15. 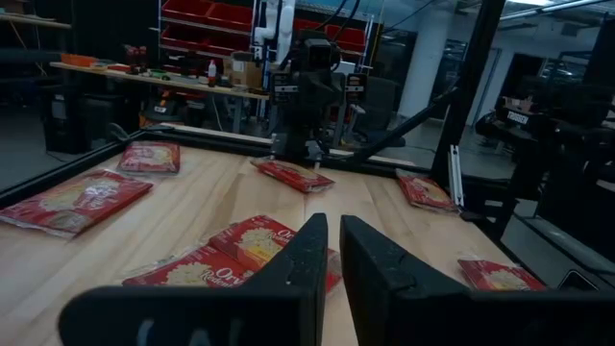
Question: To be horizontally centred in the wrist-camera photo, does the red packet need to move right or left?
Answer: right

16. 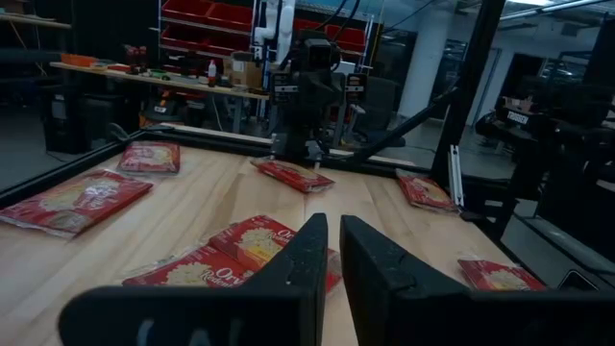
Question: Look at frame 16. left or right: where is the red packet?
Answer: left

